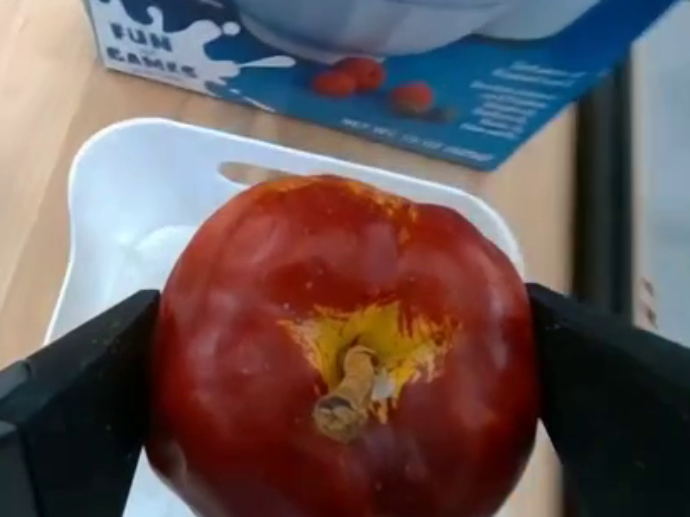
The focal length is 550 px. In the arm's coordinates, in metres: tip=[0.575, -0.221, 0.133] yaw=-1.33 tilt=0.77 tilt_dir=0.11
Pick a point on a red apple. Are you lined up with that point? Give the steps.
Red apple: pixel (344, 379)
Spot straight below the gripper: (332, 319)
Error right in the image ≈ -0.006 m, ignoring height (the point only appears right of the landing spot because of the viewpoint)
Error up in the image ≈ -0.015 m
Image right, in the arm's axes = (cos(yaw), sin(yaw)) = (cos(-1.33), sin(-1.33)) = (0.238, -0.971)
Image up, in the arm's axes = (-sin(yaw), cos(yaw)) = (0.971, 0.238)
Move = error right * image right + error up * image up = -0.006 * (0.238, -0.971) + (-0.015) * (0.971, 0.238) = (-0.016, 0.002) m
Target = tip + move = (0.575, -0.221) + (-0.016, 0.002) = (0.559, -0.219) m
Length of the move = sqrt((-0.016)^2 + 0.002^2) = 0.016 m
Lined up (within 0.02 m)? 0.016 < 0.02, so yes
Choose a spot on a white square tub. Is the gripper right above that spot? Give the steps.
White square tub: pixel (128, 194)
Spot straight below the gripper: (332, 319)
Error right in the image ≈ -0.056 m
Error up in the image ≈ 0.060 m
Image right, in the arm's axes = (cos(yaw), sin(yaw)) = (cos(-1.33), sin(-1.33)) = (0.238, -0.971)
Image up, in the arm's axes = (-sin(yaw), cos(yaw)) = (0.971, 0.238)
Move = error right * image right + error up * image up = -0.056 * (0.238, -0.971) + 0.060 * (0.971, 0.238) = (0.045, 0.069) m
Target = tip + move = (0.575, -0.221) + (0.045, 0.069) = (0.620, -0.152) m
Length of the move = sqrt(0.045^2 + 0.069^2) = 0.082 m
Lined up (within 0.02 m)? 0.082 >= 0.02, so no
